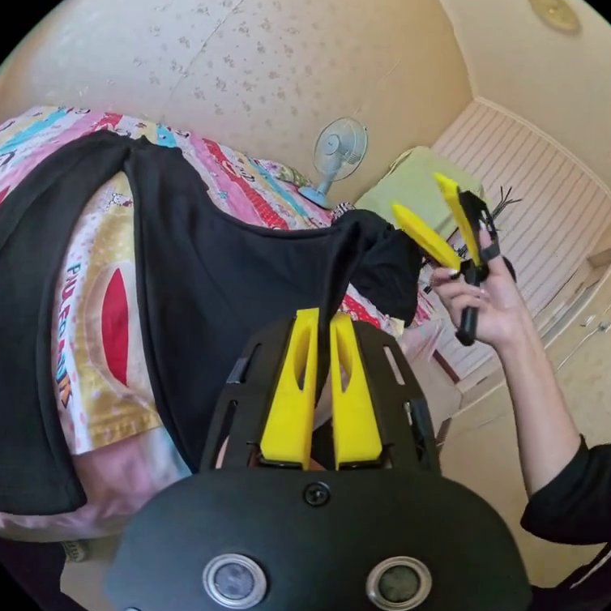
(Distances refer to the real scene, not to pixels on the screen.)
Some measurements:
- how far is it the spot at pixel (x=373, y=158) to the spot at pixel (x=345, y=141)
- Going straight from the spot at pixel (x=373, y=158) to the spot at pixel (x=345, y=141) covers 91.0 cm.
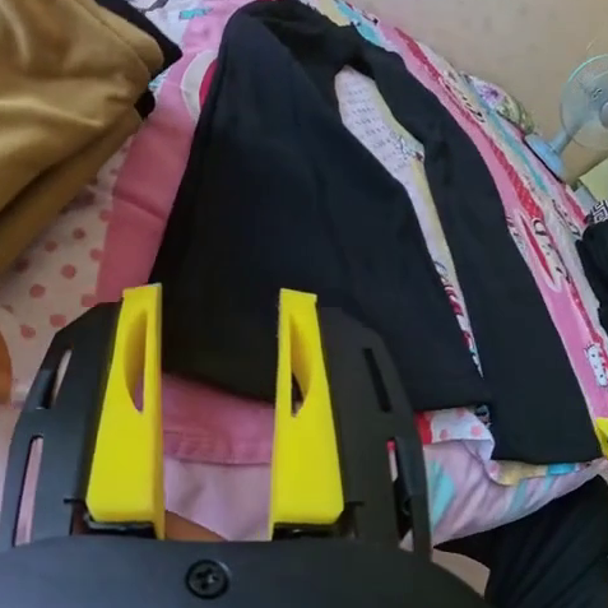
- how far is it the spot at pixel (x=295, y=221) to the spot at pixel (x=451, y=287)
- Going straight from the spot at pixel (x=295, y=221) to the spot at pixel (x=451, y=287) covers 20.4 cm.
